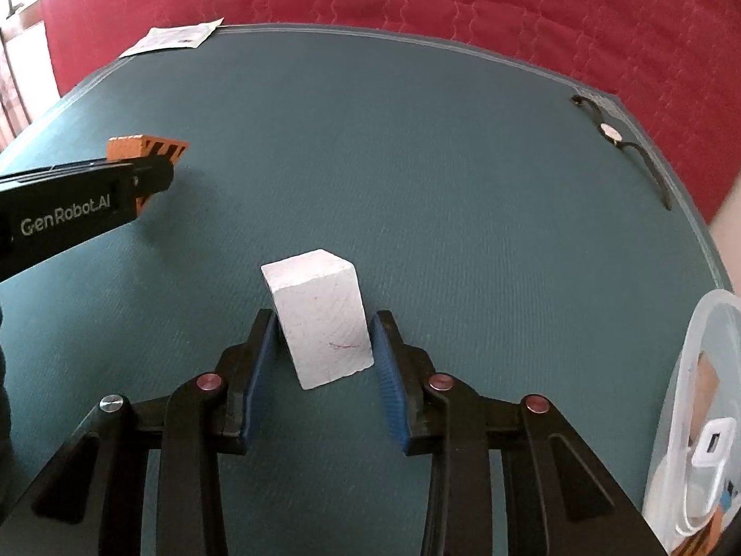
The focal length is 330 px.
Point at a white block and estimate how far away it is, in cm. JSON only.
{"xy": [321, 314], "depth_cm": 10.6}
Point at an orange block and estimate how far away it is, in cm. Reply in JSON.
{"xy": [128, 145], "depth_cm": 14.1}
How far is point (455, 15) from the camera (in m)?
0.36
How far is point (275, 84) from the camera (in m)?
0.27
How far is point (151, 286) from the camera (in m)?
0.14
